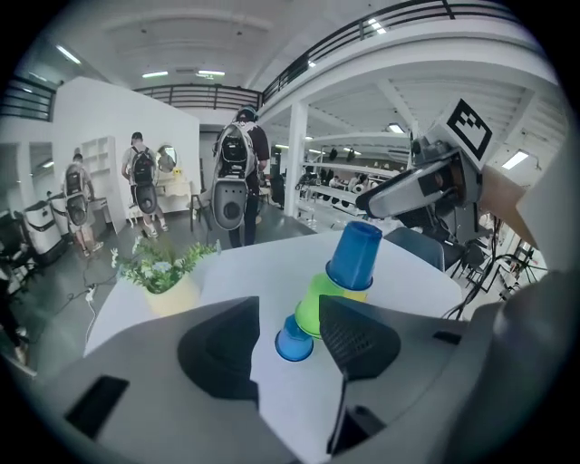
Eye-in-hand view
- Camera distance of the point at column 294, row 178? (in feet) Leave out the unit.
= 9.4
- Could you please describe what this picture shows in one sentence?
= A wide-angle view from a gripper shows colourful cups and a potted plant on a white table, with another gripper device on the right and people wearing backpack-like gear in a large indoor workspace.
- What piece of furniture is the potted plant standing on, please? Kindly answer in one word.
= Table
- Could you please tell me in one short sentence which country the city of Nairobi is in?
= Nairobi is in Kenya.
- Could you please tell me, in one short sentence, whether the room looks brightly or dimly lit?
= The room looks brightly lit, with several ceiling lights switched on.
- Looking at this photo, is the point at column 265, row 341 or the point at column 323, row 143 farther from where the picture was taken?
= point at column 323, row 143
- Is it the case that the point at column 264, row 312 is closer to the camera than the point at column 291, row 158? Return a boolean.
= True
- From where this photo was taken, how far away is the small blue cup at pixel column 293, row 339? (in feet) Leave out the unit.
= 0.6
